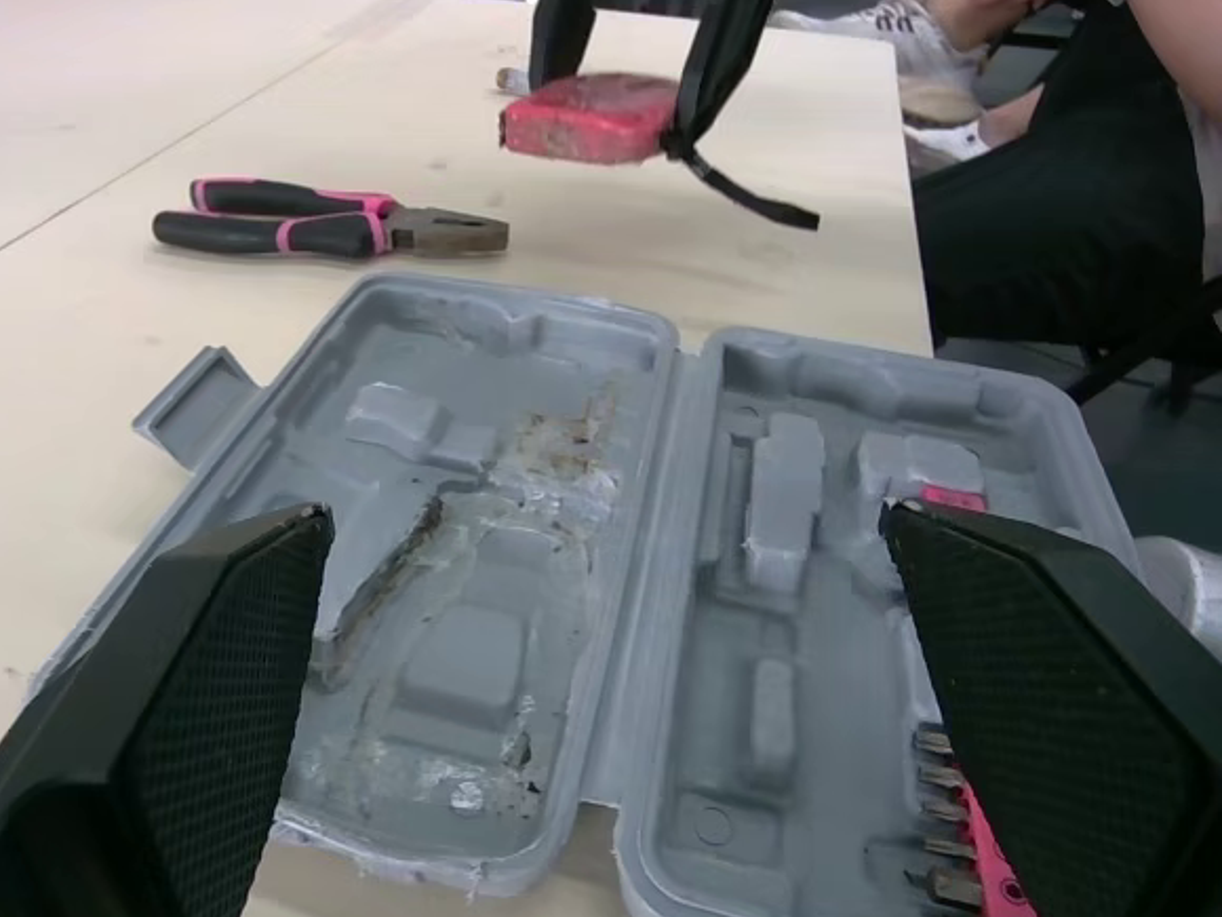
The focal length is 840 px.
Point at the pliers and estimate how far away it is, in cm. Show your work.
Location: (245, 216)
Edges: (159, 213), (506, 226)
Size in pixels = sqrt((506 - 159)**2 + (226 - 213)**2) = 347 px
Actual size ~ 15.4 cm
Distance from the camera = focal length * actual size / size in pixels = 840 * 15.4 / 347 = 37.3 cm
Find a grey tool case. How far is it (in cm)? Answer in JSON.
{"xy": [612, 584], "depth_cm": 20.7}
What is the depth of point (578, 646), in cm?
20.3
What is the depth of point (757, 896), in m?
0.151
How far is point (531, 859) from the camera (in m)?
0.154
